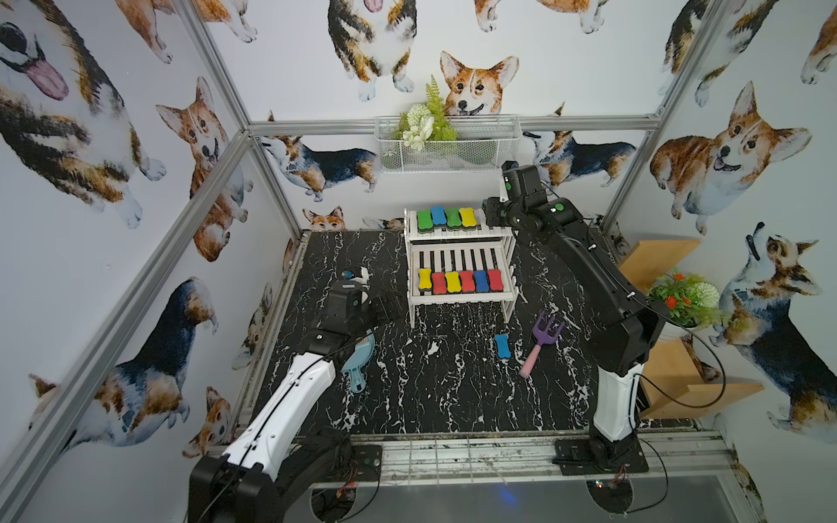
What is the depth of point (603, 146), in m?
1.03
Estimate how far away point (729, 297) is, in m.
0.76
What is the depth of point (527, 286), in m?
1.08
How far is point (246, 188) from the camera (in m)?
0.94
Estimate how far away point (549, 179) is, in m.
1.13
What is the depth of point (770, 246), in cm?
66.9
